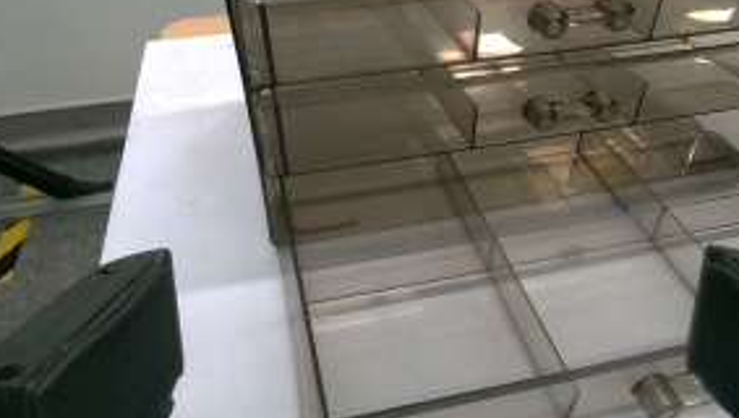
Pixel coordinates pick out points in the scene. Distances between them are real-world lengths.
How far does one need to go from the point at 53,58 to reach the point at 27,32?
0.069m

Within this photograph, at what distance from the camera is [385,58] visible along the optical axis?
0.642 ft

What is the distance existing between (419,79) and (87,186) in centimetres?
117.2

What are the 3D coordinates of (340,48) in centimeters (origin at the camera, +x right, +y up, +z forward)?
(-1.0, 5.3, 19.1)

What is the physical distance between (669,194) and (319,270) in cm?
16.4

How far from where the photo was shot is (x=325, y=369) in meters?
0.191

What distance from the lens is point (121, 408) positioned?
2.69 inches

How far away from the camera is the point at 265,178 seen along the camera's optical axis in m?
0.212

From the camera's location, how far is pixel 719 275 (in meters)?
0.078

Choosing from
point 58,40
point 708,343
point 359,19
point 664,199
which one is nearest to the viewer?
point 708,343

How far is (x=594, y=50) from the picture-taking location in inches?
8.32

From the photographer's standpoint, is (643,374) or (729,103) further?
(729,103)

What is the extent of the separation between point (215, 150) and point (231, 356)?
133 millimetres

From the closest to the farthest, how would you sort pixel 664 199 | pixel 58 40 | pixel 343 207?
pixel 343 207 < pixel 664 199 < pixel 58 40

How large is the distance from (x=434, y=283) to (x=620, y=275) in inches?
2.89

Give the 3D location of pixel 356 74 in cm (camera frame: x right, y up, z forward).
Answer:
(-0.4, 4.6, 19.7)

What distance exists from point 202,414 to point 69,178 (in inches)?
46.24

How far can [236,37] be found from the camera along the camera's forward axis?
17.9 cm

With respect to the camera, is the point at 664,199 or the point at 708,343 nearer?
the point at 708,343

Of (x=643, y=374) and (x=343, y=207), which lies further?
(x=343, y=207)

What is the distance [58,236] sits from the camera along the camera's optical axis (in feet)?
3.688

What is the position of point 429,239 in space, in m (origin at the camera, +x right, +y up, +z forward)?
(0.025, -0.013, 0.239)

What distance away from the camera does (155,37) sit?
1.293 metres
